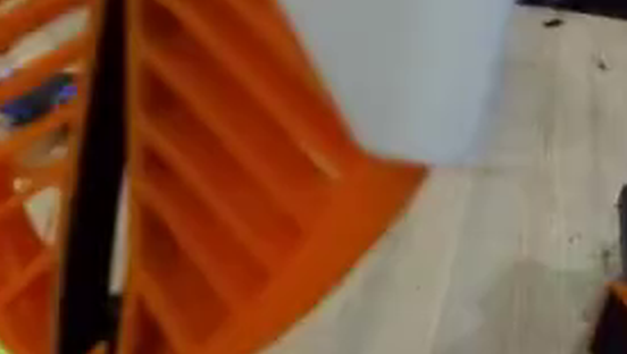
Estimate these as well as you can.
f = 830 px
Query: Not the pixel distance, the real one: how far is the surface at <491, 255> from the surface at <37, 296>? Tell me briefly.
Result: My estimate is 0.418 m.
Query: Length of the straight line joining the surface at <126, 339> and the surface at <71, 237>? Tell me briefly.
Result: Approximately 0.018 m.
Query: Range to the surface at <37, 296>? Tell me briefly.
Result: Depth: 0.133 m.
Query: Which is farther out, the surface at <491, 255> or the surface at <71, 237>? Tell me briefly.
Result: The surface at <491, 255> is the farther one.
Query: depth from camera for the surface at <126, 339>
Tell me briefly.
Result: Depth: 0.127 m.
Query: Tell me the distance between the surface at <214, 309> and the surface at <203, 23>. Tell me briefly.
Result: ~0.044 m
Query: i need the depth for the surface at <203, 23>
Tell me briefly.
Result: It's roughly 0.112 m from the lens.
